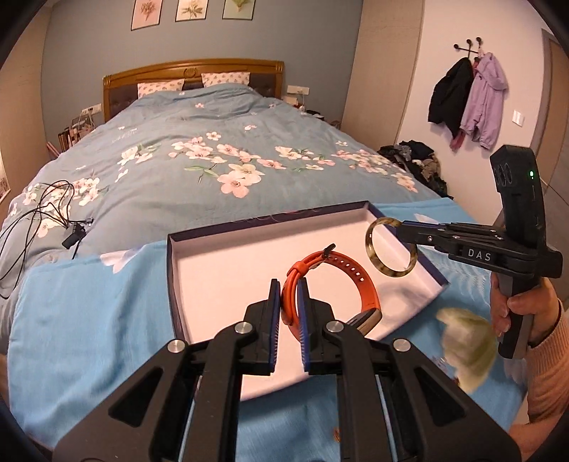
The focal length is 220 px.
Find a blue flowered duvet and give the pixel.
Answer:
(221, 149)

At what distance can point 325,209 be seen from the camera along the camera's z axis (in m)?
0.314

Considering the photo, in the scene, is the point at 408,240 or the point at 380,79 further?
the point at 380,79

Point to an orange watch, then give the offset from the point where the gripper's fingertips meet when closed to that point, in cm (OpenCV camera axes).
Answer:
(334, 284), offset (5.5, 3.0, 11.3)

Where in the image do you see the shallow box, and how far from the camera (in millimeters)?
[221, 263], 245 millimeters

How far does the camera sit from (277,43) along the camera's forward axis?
1610mm

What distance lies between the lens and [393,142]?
1824mm

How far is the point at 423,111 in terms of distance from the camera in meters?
1.406

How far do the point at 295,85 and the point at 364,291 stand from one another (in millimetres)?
2447

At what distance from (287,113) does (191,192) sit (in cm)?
116.1

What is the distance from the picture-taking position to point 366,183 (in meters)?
0.665

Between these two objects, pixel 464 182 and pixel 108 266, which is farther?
pixel 464 182

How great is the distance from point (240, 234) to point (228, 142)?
61.0 centimetres

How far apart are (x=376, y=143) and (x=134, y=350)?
7.875ft

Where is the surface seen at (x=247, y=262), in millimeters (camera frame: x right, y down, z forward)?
(-47, 39, 253)

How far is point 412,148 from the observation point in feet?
4.761

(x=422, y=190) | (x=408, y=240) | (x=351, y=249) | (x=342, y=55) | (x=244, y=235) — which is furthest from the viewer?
(x=342, y=55)

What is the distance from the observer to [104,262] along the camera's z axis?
20.9 centimetres

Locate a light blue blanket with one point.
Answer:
(89, 320)

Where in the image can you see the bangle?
(389, 247)

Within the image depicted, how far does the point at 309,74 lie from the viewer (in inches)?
76.78

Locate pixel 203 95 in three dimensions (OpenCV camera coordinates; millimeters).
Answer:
(-664, -1067, 1426)
